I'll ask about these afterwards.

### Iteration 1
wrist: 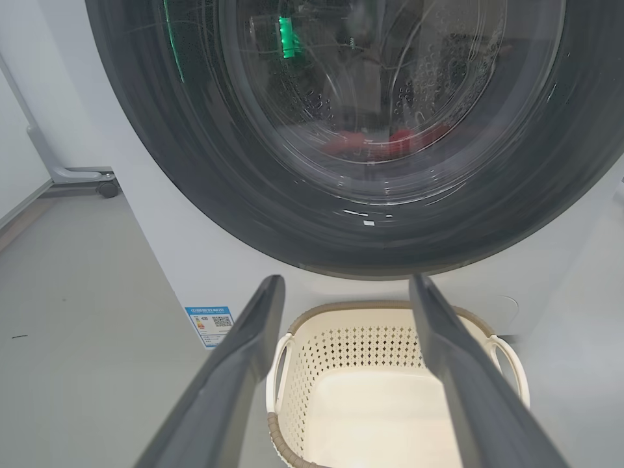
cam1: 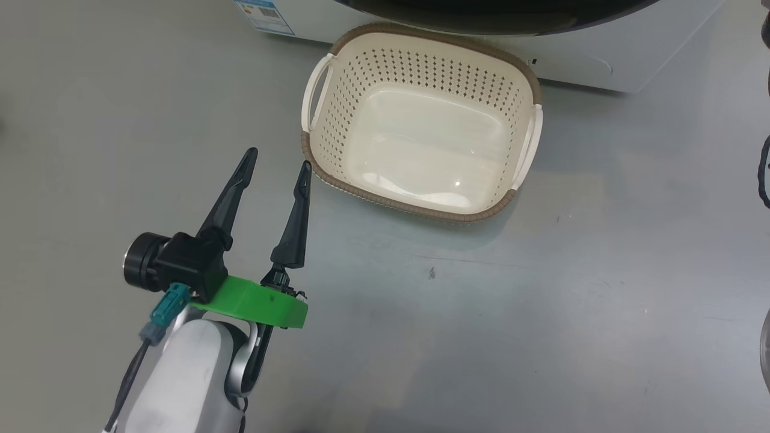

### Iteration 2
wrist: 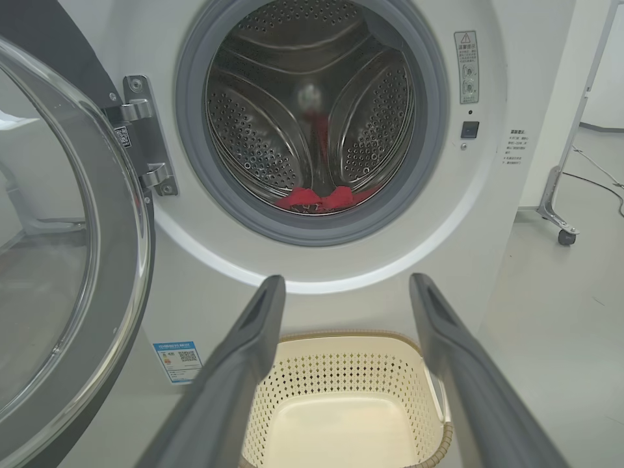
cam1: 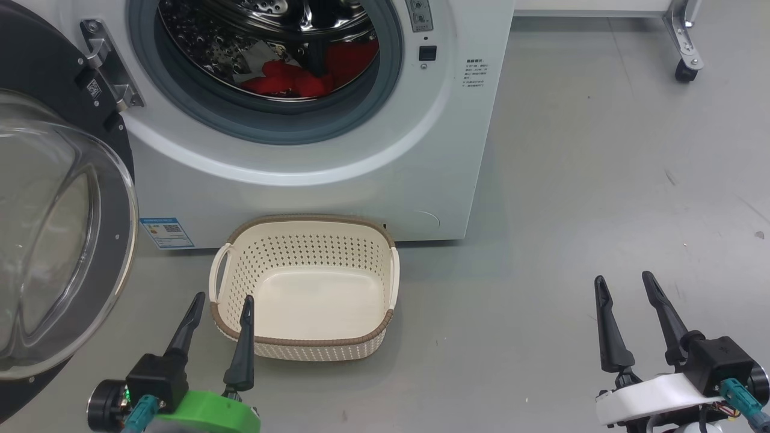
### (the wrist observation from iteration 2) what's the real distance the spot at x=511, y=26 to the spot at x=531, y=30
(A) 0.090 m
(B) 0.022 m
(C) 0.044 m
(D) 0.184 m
B

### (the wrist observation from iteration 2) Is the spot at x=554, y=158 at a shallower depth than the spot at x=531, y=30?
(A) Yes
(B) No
B

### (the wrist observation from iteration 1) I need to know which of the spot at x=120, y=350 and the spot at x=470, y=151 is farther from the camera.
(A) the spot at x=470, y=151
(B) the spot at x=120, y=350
B

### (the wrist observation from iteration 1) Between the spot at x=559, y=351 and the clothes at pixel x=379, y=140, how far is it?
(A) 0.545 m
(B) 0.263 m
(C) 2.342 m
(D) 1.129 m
A

